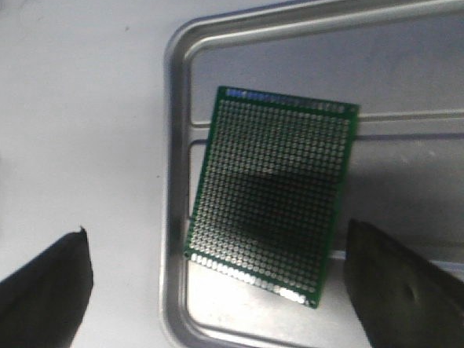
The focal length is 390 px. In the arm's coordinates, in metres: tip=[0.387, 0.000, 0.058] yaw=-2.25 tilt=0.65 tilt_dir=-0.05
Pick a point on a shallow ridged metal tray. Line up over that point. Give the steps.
Shallow ridged metal tray: pixel (177, 168)
Spot straight below the gripper: (266, 243)
Offset right in the image ~ -0.040 m
Offset up in the image ~ 0.033 m
Image right, in the arm's axes = (cos(yaw), sin(yaw)) = (cos(-2.25), sin(-2.25)) = (-0.628, -0.778)
Image up, in the arm's axes = (-sin(yaw), cos(yaw)) = (0.778, -0.628)
Move = offset right * image right + offset up * image up = -0.040 * (-0.628, -0.778) + 0.033 * (0.778, -0.628) = (0.051, 0.010) m
Goal = tip + move = (0.387, 0.000) + (0.051, 0.010) = (0.438, 0.010) m
Length of the move = sqrt(0.051**2 + 0.010**2) = 0.052 m
Lined up already (within 0.02 m)? 0.052 >= 0.02, so no
